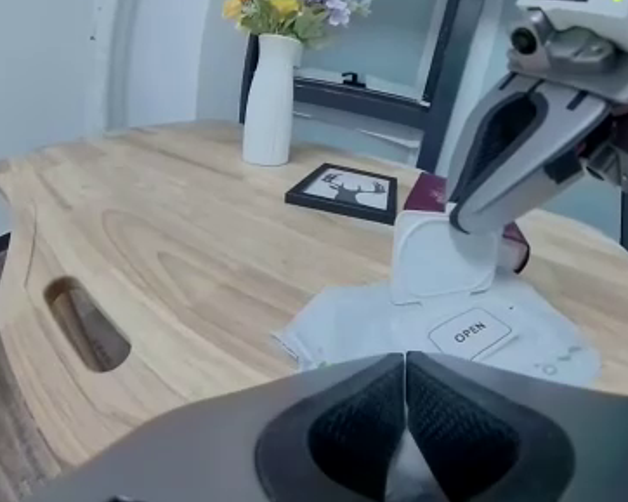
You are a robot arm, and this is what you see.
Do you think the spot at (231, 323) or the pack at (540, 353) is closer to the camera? the pack at (540, 353)
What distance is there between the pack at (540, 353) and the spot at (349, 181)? 39.5cm
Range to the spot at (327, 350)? 13.5cm
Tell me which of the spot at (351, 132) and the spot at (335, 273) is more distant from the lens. the spot at (351, 132)
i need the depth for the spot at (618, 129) 7.3cm
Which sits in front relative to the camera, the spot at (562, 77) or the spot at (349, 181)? the spot at (562, 77)
